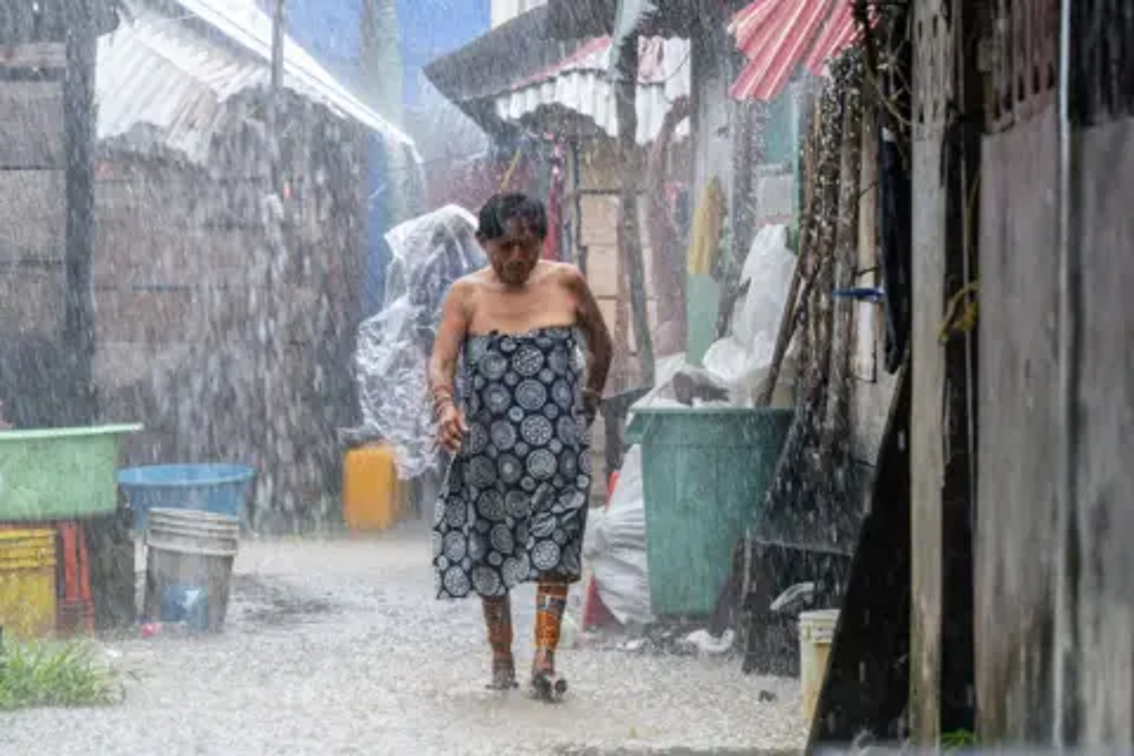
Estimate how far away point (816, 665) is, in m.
12.822
